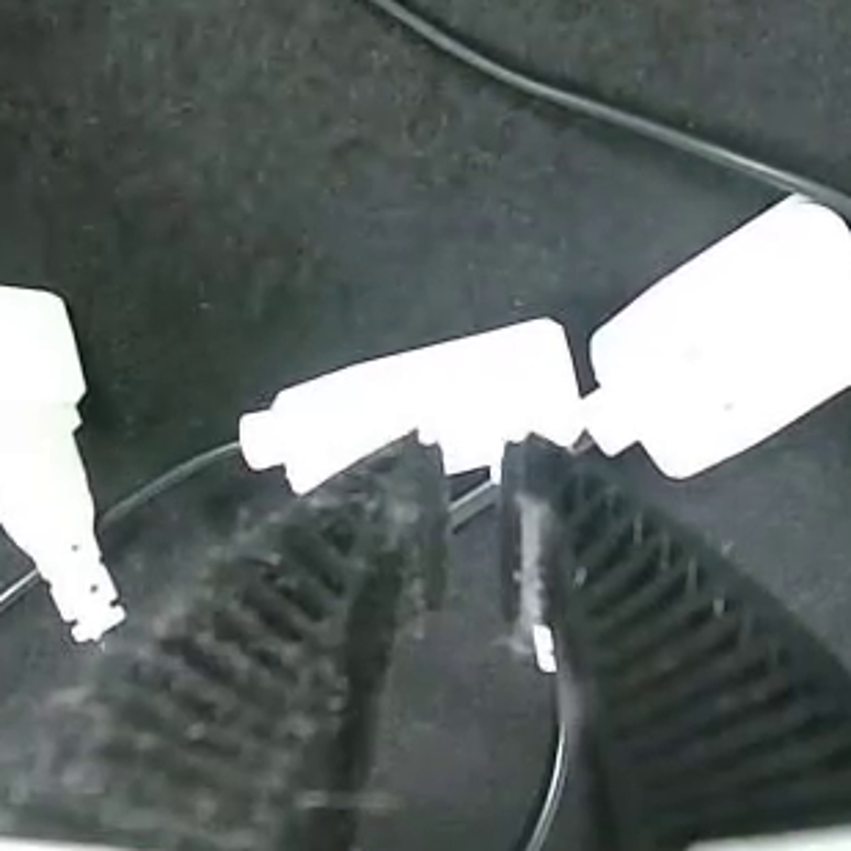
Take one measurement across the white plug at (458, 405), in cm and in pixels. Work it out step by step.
Actual span ~ 5.8 cm
Edge pixels: (246, 457), (575, 378)
Apparent span = sqrt((575 - 246)**2 + (457 - 378)**2) = 338 px
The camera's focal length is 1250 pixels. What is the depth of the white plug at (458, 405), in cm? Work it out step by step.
Distance from the camera = focal length * actual span / apparent span = 1250 * 5.8 / 338 = 21.4 cm
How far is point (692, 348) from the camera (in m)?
0.21
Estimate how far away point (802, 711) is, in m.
0.09
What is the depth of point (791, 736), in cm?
9.1
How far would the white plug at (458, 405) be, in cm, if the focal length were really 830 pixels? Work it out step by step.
Distance from the camera = focal length * actual span / apparent span = 830 * 5.8 / 338 = 14.2 cm
